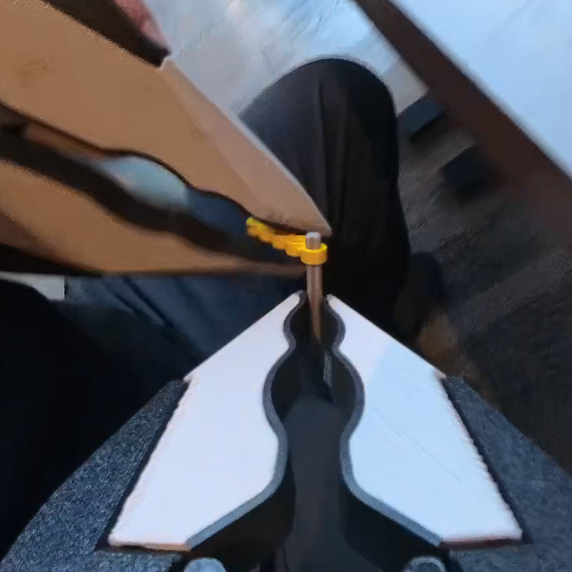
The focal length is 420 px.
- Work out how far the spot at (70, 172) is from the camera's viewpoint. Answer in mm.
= 126
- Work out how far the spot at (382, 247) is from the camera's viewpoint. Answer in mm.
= 364
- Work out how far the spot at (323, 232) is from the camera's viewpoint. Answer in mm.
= 139
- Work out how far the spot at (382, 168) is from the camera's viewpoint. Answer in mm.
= 359
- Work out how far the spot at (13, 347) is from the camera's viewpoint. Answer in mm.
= 214
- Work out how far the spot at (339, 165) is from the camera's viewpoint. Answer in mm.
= 336
